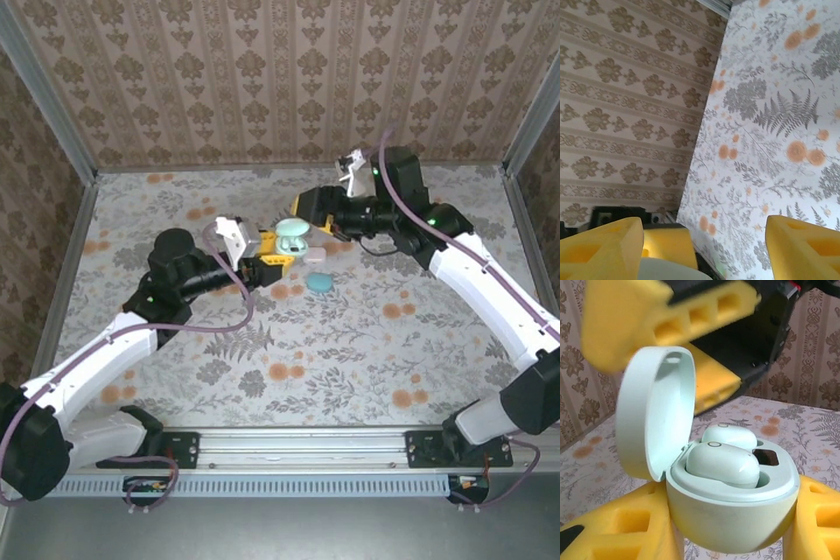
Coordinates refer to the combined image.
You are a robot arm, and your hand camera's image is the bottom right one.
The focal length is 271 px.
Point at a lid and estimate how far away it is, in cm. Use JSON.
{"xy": [655, 410], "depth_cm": 8.5}
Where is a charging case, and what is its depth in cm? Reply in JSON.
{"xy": [731, 508], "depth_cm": 6.2}
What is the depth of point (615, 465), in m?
0.537
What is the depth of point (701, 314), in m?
0.094
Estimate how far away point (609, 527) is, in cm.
6.2
